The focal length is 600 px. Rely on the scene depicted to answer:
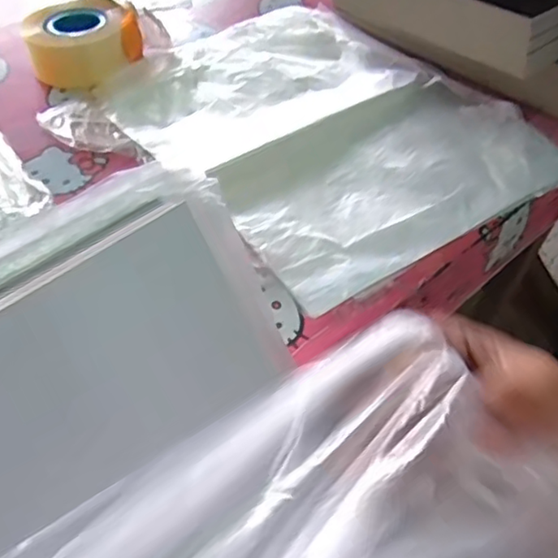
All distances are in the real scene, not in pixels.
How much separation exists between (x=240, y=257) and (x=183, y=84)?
15.21 inches

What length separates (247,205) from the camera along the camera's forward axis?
0.55 metres

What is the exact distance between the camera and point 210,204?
35.5 centimetres

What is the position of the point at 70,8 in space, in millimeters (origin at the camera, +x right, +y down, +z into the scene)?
(-246, -318, 712)

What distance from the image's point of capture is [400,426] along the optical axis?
18.1 cm

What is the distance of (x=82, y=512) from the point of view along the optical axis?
188mm

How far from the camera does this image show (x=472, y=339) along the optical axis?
0.24m

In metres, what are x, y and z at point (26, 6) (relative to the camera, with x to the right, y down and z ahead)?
(-0.359, -0.388, 0.861)

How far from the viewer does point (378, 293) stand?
0.47m

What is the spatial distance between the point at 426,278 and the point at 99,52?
1.514ft

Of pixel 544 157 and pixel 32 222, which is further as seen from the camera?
pixel 544 157

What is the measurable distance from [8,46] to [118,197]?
1.850 feet

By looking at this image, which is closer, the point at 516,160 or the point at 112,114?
the point at 516,160

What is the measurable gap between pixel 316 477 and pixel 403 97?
546 millimetres

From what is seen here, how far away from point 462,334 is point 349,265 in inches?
9.73

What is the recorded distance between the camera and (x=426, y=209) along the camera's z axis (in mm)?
534

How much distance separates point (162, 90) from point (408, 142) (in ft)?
0.91

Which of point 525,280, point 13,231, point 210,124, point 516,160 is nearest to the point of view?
point 13,231

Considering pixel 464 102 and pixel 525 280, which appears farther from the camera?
pixel 525 280

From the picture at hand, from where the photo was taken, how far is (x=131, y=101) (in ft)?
2.13

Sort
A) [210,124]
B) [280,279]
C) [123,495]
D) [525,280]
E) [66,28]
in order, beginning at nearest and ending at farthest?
[123,495] → [280,279] → [210,124] → [66,28] → [525,280]

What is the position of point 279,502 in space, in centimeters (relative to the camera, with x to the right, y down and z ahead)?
(0.0, 6.1, 16.4)

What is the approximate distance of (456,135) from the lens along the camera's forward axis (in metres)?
0.60
